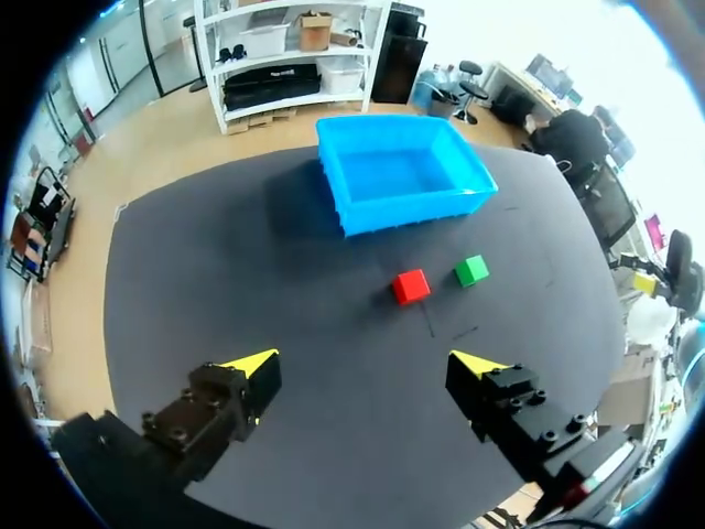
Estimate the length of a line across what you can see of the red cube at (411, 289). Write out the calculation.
Physical size ≈ 3.4 cm
Edge pixels: (406, 272), (415, 302)
Size in pixels = √((415 - 406)² + (302 - 272)²) = 31 px
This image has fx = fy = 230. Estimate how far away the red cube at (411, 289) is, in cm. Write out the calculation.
Depth = focal length · physical size / size in pixels = 230 · 3.4 / 31 = 25.2 cm
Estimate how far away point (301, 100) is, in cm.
129.8
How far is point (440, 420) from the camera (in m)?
0.225
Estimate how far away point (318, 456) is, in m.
0.193
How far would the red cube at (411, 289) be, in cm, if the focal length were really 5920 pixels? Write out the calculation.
Depth = focal length · physical size / size in pixels = 5920 · 3.4 / 31 = 649.3 cm
